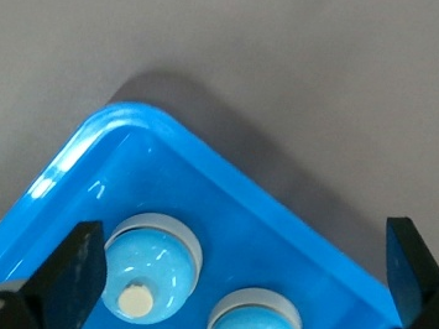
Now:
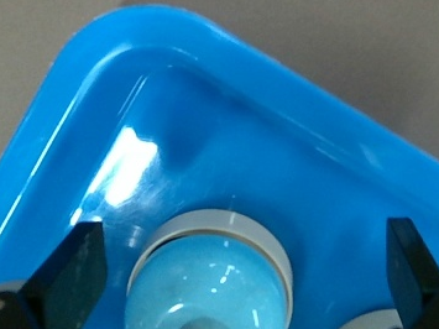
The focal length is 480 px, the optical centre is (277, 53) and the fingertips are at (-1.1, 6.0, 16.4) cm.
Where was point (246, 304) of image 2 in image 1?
[170, 273]
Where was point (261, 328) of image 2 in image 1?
[176, 287]
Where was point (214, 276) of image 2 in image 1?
[153, 254]
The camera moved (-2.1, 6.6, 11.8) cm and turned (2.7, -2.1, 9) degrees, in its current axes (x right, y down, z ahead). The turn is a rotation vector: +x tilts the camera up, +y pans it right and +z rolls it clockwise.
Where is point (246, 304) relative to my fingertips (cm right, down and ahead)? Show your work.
Match in image 1: (170, 273)
Lens distortion: small
Corrected for the turn = (170, 273) rotated by (-2.7, 2.1, -9) degrees = (224, 312)
Disparity in x = 224 − 246 = -22 px
Pixels from centre = 224 − 277 = -53 px
Depth = (focal length × move right − pixels from centre × move ahead) ÷ disparity = (480 × (-2.1) − (-53) × 11.8) ÷ (-22) = (-1008 − (-625.4)) ÷ (-22) = -382.6 ÷ (-22) = 17.4 cm
Right of the camera = (x − centre x) × depth ÷ focal length = (246 − 277) × 17.4 ÷ 480 = -1.1 cm
Down from the camera = (y − centre y) × depth ÷ focal length = (304 − 53) × 17.4 ÷ 480 = 9.1 cm
Offset = (right, down, depth) − fingertips = (-1.1, 9.1, 17.4) − (-1.1, 6.0, 16.4) = (0.0, 3.1, 1.0) cm
Between the fingers? no
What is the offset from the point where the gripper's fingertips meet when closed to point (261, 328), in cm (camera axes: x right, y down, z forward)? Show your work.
Match in image 1: (176, 287)
Lens distortion: small
Corrected for the turn = (176, 287) rotated by (-2.7, 2.1, -9) degrees = (232, 326)
Disparity in x = 232 − 261 = -29 px
Pixels from centre = 232 − 277 = -45 px
Depth = (focal length × move right − pixels from centre × move ahead) ÷ disparity = (480 × (-2.1) − (-45) × 11.8) ÷ (-29) = (-1008 − (-531)) ÷ (-29) = -477 ÷ (-29) = 16.4 cm
Right of the camera = (x − centre x) × depth ÷ focal length = (261 − 277) × 16.4 ÷ 480 = -0.5 cm
Down from the camera = (y − centre y) × depth ÷ focal length = (328 − 53) × 16.4 ÷ 480 = 9.4 cm
Offset = (right, down, depth) − fingertips = (-0.5, 9.4, 16.4) − (-1.1, 6.0, 16.4) = (0.6, 3.4, 0.0) cm
Between the fingers? no
